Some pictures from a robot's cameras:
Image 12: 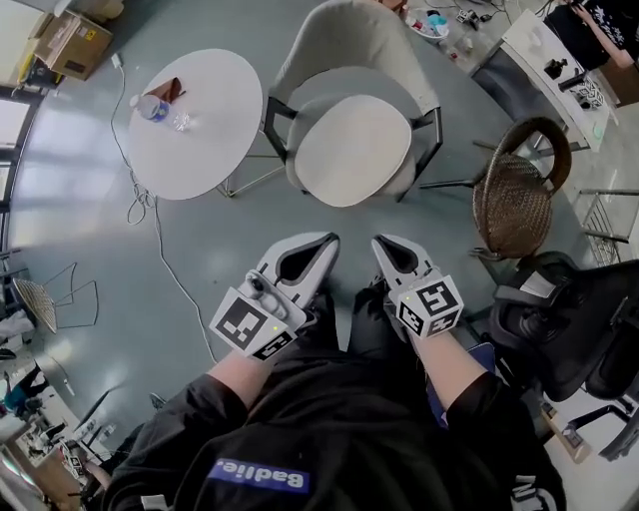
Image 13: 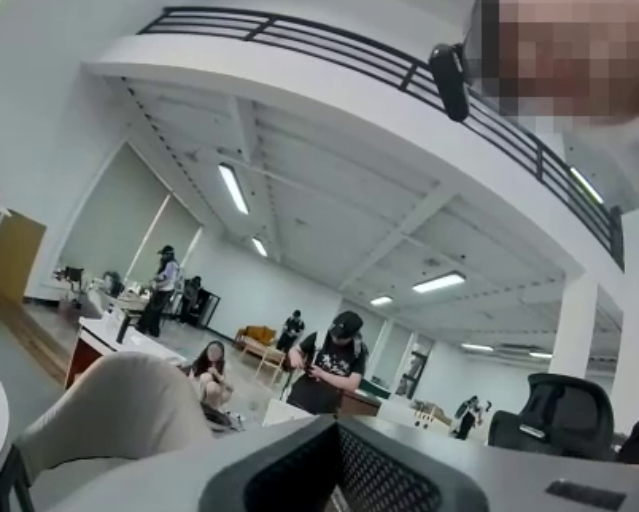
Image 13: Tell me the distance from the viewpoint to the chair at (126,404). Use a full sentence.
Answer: The chair at (126,404) appears at a camera distance of 1.3 ft.
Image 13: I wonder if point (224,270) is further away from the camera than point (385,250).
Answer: Yes
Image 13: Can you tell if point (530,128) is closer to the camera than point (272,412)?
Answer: No
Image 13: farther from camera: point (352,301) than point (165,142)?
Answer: Yes
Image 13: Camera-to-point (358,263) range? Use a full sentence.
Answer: From the lens, point (358,263) is about 13.9 ft away.
